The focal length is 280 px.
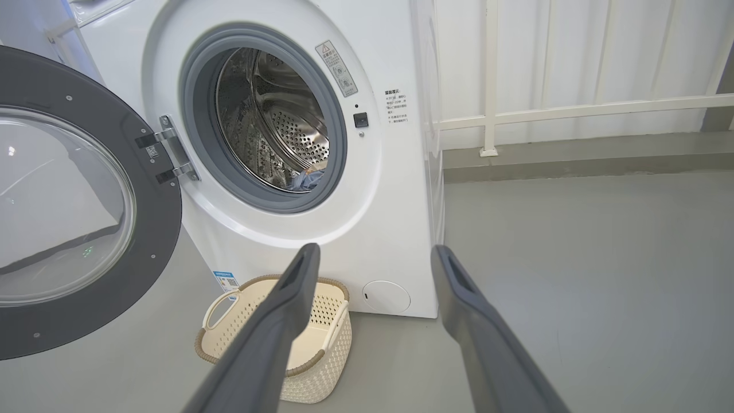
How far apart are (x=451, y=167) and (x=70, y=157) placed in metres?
1.10

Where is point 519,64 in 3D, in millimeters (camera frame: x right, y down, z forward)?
(580, -538, 1045)

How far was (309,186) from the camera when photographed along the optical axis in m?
0.63

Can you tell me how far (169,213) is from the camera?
1.795 ft

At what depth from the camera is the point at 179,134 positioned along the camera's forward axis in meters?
0.55

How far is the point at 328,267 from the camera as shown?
60.0 centimetres

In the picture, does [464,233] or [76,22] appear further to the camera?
[464,233]

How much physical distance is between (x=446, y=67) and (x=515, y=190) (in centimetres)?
54.8

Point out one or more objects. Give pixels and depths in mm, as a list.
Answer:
- white railing (574, 109): 1045 mm

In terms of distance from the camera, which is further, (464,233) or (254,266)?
(464,233)

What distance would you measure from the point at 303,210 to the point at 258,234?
0.14 m

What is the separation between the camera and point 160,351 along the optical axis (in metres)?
0.69

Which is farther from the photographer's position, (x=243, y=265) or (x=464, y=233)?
(x=464, y=233)

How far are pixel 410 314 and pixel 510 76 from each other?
0.99 m

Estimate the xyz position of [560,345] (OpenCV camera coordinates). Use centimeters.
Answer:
(36.6, 26.4, 51.6)

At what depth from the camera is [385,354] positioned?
1.889 feet

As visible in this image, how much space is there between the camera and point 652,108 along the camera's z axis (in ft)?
3.22

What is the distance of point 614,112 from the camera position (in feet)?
3.35
